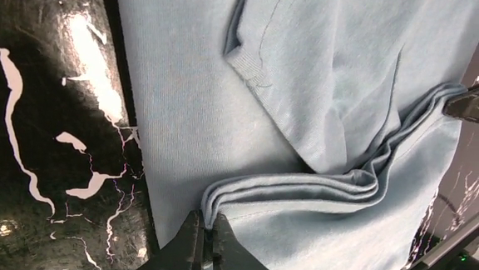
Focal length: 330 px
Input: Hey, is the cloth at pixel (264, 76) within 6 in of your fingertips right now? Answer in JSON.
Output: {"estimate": true}
